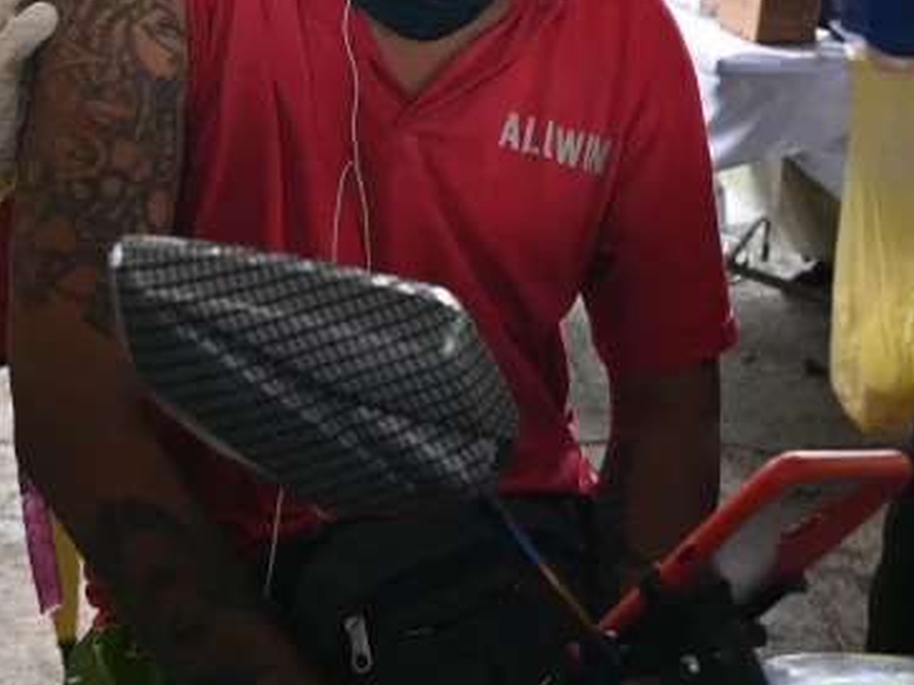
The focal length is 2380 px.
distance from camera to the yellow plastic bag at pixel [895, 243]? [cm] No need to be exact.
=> 276 centimeters
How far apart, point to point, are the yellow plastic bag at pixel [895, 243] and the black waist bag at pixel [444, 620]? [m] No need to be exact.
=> 1.60 meters
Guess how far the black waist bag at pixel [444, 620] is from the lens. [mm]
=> 1238 millimeters
